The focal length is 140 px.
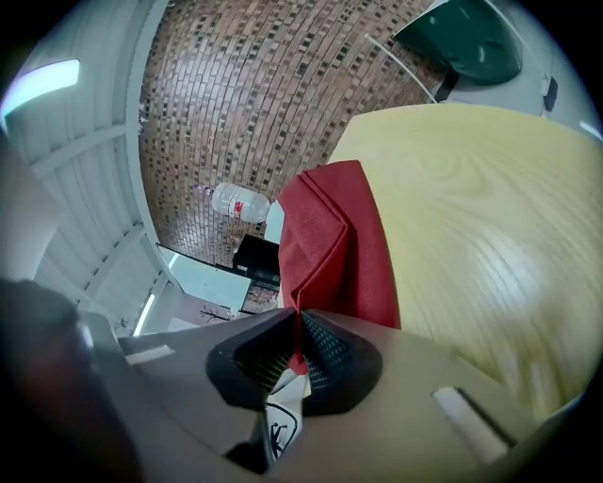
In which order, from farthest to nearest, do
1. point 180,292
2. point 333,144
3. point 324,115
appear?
point 180,292, point 333,144, point 324,115

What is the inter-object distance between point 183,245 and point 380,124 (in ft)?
8.279

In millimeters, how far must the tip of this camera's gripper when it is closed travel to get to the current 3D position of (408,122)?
286

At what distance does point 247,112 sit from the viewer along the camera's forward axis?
0.810 meters

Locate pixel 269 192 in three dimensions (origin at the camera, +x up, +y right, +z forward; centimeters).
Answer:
(42.4, -28.3, 126.9)

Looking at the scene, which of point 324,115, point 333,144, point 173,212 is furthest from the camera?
point 173,212

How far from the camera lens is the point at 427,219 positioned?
10.9 centimetres

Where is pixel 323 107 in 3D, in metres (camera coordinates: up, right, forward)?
(0.929, 0.162, 0.790)

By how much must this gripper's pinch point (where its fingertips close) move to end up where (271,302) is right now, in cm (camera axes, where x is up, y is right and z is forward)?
(-88.5, -41.9, 188.2)

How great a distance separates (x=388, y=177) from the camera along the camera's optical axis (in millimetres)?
174

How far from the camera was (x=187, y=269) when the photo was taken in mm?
1124

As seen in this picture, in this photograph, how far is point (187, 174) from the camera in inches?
43.79

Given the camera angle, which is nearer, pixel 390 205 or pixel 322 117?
pixel 390 205

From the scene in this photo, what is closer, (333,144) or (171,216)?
(333,144)

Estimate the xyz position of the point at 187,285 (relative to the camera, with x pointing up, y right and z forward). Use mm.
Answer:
(-575, -1404, 1449)

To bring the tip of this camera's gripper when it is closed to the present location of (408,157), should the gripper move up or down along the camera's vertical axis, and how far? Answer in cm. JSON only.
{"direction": "up", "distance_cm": 15.9}

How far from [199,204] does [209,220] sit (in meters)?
0.220

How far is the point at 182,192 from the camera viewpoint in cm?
123.8

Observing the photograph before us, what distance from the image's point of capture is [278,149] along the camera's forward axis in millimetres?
1010

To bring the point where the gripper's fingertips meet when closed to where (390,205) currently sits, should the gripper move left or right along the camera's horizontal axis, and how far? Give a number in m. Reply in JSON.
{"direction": "right", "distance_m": 0.121}

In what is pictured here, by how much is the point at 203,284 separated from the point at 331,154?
1768mm

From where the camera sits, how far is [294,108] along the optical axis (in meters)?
0.801

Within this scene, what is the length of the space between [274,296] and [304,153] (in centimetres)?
169.9

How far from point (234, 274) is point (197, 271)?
1.323 feet

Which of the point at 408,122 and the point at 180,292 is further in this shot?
the point at 180,292

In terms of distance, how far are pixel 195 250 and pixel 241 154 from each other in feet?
5.334

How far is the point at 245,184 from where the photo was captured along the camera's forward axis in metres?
1.209
